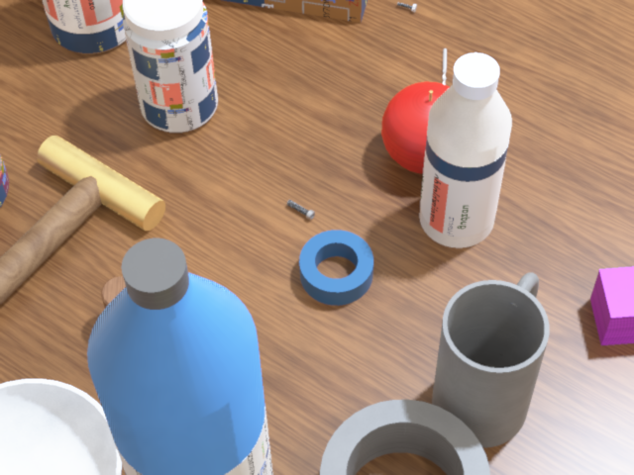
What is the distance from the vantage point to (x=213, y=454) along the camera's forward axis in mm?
663

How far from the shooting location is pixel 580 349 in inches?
35.62

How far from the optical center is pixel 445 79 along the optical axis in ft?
3.43

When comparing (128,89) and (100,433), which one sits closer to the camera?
(100,433)

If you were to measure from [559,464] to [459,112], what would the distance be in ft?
0.82

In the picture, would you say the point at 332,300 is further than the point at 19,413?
Yes

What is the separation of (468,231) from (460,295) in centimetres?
14.3

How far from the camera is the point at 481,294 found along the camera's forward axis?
2.678 ft

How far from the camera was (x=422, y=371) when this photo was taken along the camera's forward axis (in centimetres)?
89.7

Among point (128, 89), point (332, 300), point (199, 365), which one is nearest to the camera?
point (199, 365)

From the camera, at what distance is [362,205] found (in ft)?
3.21

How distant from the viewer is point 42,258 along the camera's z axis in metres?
0.94

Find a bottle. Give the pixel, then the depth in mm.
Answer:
(465, 155), 861 mm

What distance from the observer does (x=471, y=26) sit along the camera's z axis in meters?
1.08

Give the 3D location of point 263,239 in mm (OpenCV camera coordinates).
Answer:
(-42, 2, 962)

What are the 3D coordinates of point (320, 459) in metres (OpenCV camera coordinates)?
(0.002, 0.153, 0.860)

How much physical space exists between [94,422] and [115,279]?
0.347 ft

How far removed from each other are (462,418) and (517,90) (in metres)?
0.33
